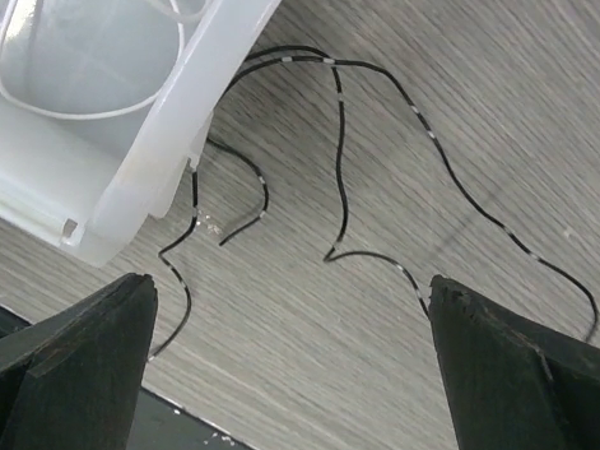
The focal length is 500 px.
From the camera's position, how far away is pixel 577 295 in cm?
21.9

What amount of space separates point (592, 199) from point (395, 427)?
13.8 centimetres

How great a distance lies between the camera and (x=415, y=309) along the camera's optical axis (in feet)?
0.71

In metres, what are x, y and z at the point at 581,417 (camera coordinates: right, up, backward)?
(0.040, -0.028, -0.071)

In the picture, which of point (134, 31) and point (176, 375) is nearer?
point (134, 31)

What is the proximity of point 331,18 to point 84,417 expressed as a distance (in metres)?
0.14

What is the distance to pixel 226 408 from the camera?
23.1 cm

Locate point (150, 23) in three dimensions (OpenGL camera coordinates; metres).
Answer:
(-0.049, 0.066, -0.165)

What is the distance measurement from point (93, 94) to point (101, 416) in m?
0.11

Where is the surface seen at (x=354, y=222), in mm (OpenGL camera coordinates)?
(22, 1, -198)

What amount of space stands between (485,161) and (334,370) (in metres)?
0.11

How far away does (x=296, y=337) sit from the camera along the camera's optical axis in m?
0.22

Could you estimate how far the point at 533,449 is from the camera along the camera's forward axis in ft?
0.28

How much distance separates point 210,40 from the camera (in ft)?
0.32

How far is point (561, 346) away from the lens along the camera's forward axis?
93 mm

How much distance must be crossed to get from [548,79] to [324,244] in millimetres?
102

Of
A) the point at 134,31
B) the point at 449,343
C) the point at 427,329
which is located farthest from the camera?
the point at 427,329

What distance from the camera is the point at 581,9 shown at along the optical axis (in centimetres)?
17.1

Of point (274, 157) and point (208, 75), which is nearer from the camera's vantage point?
point (208, 75)

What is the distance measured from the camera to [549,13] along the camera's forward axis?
0.562ft

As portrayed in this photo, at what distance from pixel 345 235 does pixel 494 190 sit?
61mm

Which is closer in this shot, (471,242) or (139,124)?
(139,124)

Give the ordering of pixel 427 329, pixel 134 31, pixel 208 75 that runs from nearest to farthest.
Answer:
1. pixel 208 75
2. pixel 134 31
3. pixel 427 329
